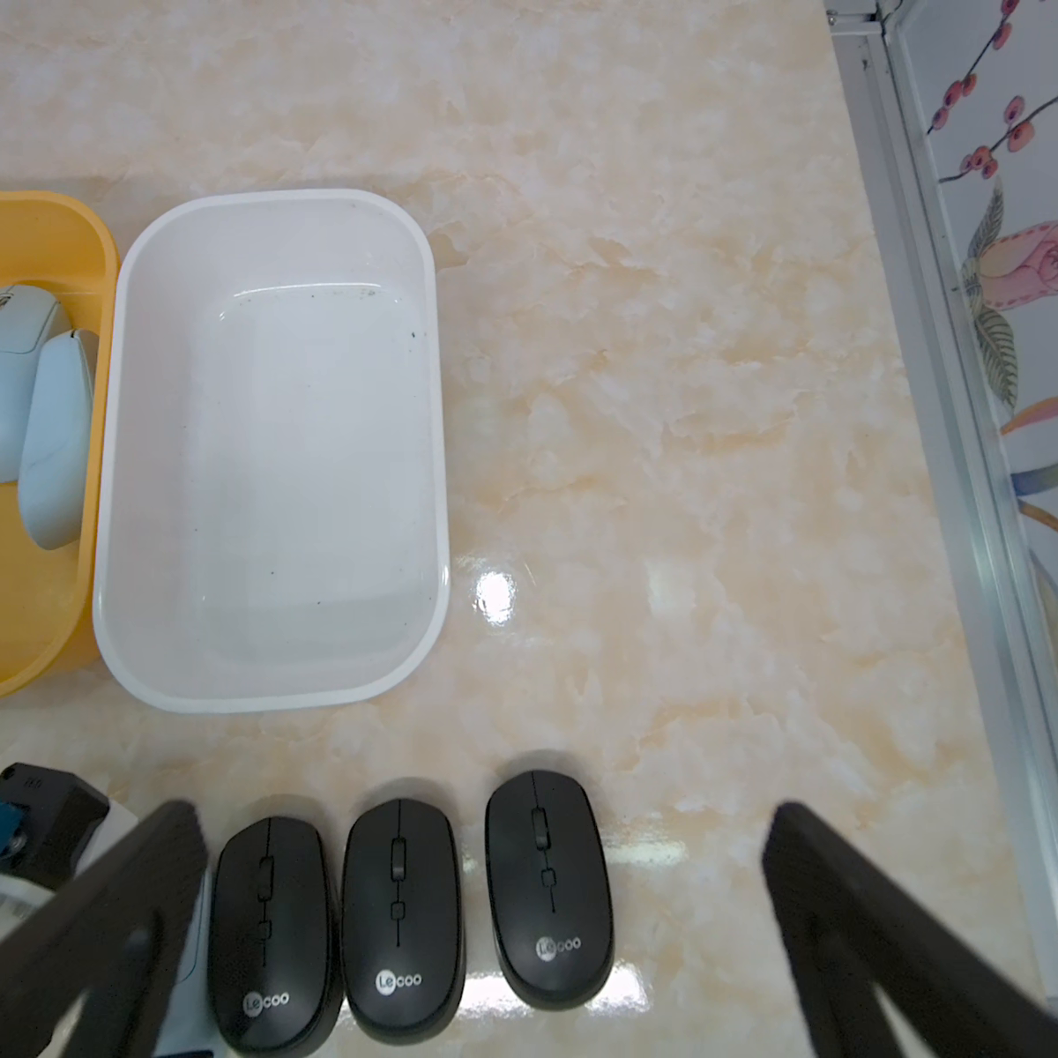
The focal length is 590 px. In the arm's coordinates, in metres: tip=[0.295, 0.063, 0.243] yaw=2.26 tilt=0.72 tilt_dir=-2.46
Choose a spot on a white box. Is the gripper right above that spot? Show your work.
White box: pixel (270, 440)
Spot straight below the gripper: (484, 728)
Offset right in the image ≈ -0.128 m
Offset up in the image ≈ 0.151 m
Image right, in the arm's axes = (cos(yaw), sin(yaw)) = (cos(2.26), sin(2.26)) = (-0.636, 0.772)
Image up, in the arm's axes = (-sin(yaw), cos(yaw)) = (-0.772, -0.636)
Move = offset right × image right + offset up × image up = -0.128 × (-0.636, 0.772) + 0.151 × (-0.772, -0.636) = (-0.035, -0.195) m
Target = tip + move = (0.295, 0.063) + (-0.035, -0.195) = (0.260, -0.132) m
Distance to move = √((-0.035)² + (-0.195)²) = 0.198 m
Lined up (within 0.02 m)? 0.198 ≥ 0.02, so no
